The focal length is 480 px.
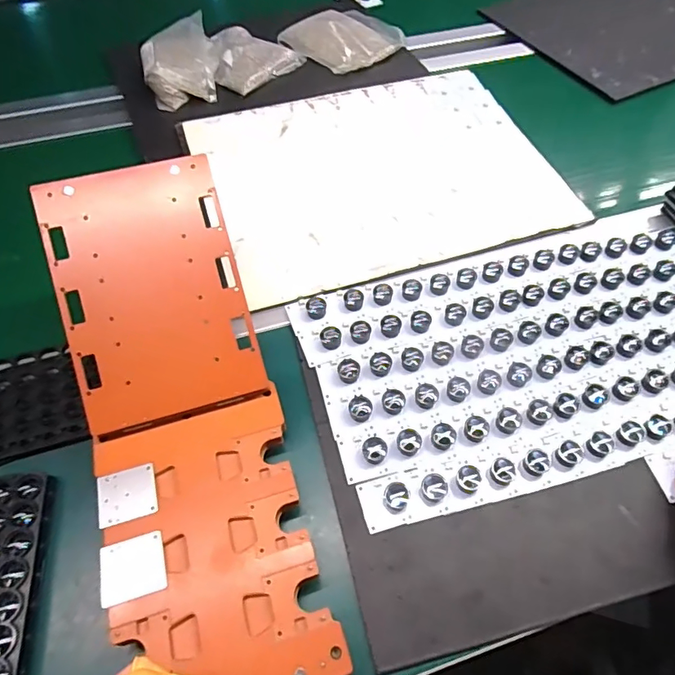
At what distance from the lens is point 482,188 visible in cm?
66.2

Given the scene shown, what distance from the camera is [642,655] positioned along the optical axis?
0.80 metres

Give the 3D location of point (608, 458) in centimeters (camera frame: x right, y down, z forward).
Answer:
(25.5, 11.4, 45.3)

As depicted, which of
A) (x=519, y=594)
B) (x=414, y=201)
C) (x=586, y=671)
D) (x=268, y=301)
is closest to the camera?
(x=519, y=594)

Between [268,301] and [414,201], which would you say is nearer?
[268,301]

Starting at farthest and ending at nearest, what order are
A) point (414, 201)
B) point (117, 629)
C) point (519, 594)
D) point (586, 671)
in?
point (586, 671) > point (414, 201) > point (519, 594) > point (117, 629)

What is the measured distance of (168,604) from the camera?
36.5 cm

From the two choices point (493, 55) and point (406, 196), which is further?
point (493, 55)

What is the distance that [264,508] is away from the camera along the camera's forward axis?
1.332 feet

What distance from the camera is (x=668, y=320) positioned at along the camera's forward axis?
21.30 inches

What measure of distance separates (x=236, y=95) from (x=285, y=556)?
0.70 meters

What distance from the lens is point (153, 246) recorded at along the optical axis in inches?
17.71

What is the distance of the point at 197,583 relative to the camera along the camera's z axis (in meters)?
0.37

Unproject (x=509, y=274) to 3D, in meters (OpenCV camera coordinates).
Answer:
(0.204, -0.074, 0.574)

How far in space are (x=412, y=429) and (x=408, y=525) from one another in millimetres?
87

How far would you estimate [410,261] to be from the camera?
1.949ft

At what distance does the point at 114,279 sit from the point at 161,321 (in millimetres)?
56

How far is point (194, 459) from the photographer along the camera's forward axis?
43.0 cm

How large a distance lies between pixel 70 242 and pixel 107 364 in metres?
0.12

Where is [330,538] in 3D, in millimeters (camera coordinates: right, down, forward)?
(-6, 177, 423)

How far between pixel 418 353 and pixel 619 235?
31.6 cm

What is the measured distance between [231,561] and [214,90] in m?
0.70

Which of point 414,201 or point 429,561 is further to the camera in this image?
point 414,201
